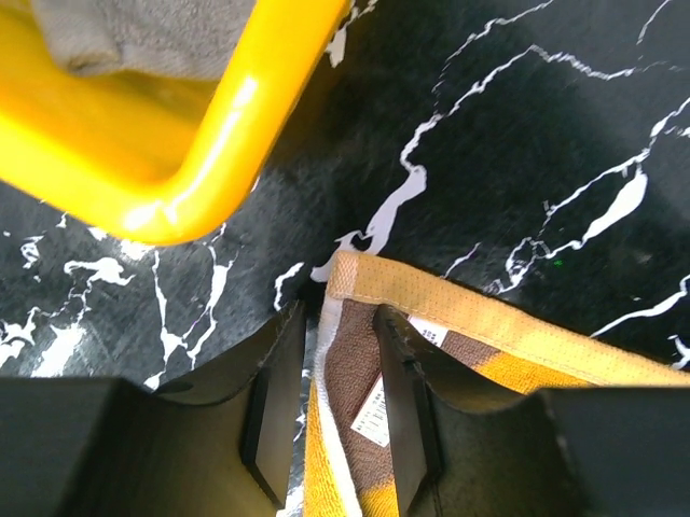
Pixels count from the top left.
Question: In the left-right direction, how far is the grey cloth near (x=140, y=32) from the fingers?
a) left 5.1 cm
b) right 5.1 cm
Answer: a)

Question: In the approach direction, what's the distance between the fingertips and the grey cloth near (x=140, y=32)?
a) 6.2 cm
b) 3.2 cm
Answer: b)

